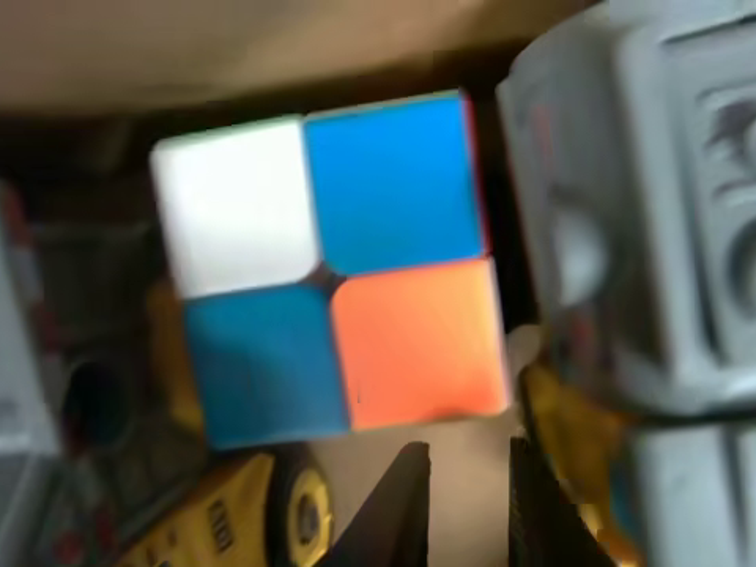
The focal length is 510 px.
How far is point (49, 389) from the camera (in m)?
0.07
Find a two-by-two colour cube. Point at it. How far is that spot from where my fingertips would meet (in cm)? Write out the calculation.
Where the fingertips would meet: pixel (452, 469), depth ≈ 9.5 cm
Two-by-two colour cube: pixel (320, 205), depth ≈ 7.8 cm
Ahead = object depth - fingertip depth = 7.8 - 9.5 = -1.7 cm
Right of the fingertips ≈ -2.0 cm
Down from the fingertips ≈ -4.7 cm
Distance = √(ahead² + right² + down²) = √((-1.7)² + (-2.0)² + (-4.7)²) = 5.4 cm
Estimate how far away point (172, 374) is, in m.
0.09
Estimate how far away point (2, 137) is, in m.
0.09
